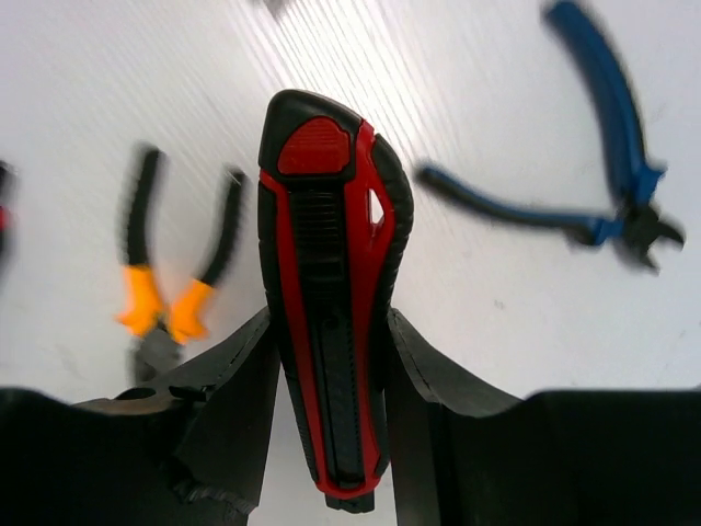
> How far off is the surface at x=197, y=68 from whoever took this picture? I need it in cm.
20.4 cm
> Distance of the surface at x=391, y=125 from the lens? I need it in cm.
21.8 cm
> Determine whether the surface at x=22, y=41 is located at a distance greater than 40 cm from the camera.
no
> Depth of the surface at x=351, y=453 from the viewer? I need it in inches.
5.5 in
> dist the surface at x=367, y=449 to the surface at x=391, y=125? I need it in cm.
15.4 cm
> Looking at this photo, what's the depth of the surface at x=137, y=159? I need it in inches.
8.4 in
